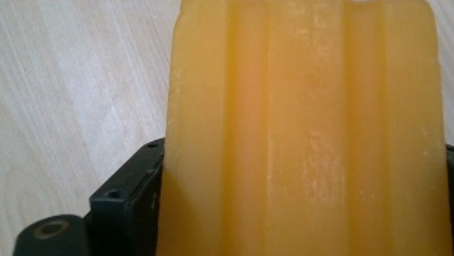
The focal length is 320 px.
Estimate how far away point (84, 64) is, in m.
0.164
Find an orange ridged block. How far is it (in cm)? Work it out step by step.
Position in the image: (305, 209)
Endpoints: (165, 150), (444, 150)
Apparent size = 444 - 165 = 279 px
Real size: about 6.6 cm
Depth = focal length * real size / apparent size = 320 * 6.6 / 279 = 7.6 cm
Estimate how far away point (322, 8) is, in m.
0.083
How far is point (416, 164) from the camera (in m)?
0.076
